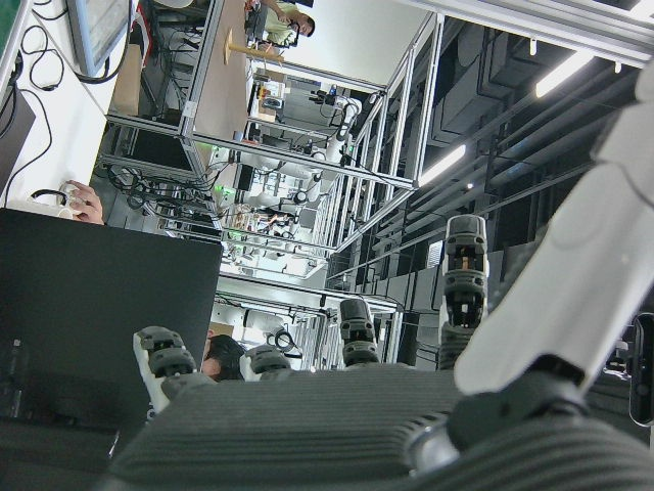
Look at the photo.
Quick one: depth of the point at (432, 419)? The camera is 2.9 in from the point at (432, 419).
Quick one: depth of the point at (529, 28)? The camera is 24.7 in from the point at (529, 28).
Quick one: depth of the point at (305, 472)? The camera is 2.6 in from the point at (305, 472).
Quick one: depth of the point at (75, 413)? The camera is 24.7 in from the point at (75, 413).
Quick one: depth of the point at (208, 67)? The camera is 92.6 in from the point at (208, 67).
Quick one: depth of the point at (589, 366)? The camera is 2.6 in from the point at (589, 366).
